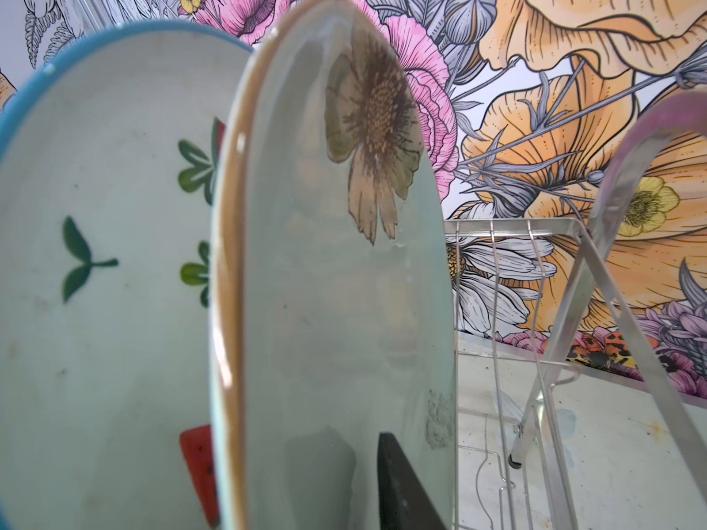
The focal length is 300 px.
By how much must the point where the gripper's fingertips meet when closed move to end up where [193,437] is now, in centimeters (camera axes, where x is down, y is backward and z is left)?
(-0.2, -0.2, 4.7)

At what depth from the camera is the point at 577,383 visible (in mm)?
454

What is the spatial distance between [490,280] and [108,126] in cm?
50.3

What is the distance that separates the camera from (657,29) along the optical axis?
0.920ft

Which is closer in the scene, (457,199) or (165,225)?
(165,225)

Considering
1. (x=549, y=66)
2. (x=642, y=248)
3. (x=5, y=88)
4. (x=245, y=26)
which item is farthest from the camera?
(x=5, y=88)

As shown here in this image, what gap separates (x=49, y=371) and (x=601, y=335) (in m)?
0.586

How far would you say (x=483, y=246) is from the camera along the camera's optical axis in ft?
1.517

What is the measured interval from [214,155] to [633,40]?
379 millimetres

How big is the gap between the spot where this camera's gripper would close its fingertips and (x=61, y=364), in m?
0.076

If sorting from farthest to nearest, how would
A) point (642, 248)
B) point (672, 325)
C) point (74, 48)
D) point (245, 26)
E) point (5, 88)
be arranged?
point (5, 88) > point (245, 26) > point (672, 325) > point (642, 248) > point (74, 48)

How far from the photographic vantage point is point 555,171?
1.208 feet

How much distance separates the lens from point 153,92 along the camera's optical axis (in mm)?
92

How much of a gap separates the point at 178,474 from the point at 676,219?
0.484 metres

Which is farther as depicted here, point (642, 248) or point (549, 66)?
point (642, 248)

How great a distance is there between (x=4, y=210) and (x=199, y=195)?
5.2cm

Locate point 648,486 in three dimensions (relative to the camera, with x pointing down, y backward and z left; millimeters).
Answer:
(241, -350, -343)

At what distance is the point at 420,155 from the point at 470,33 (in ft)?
0.796

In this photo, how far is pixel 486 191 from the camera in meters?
0.418

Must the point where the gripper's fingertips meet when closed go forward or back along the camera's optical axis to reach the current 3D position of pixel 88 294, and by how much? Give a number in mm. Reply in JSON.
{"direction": "back", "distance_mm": 18}

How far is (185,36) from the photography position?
0.100m

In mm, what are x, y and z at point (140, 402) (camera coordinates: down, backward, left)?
(37, -80, 61)

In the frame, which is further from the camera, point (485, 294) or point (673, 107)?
point (485, 294)

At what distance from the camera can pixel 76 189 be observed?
7.3cm

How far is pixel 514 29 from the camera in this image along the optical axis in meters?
0.322

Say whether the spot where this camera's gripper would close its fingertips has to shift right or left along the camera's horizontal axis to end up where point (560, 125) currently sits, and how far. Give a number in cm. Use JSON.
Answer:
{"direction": "right", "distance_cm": 23.1}

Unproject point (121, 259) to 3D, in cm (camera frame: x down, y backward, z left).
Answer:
(-0.2, -8.2, 6.7)
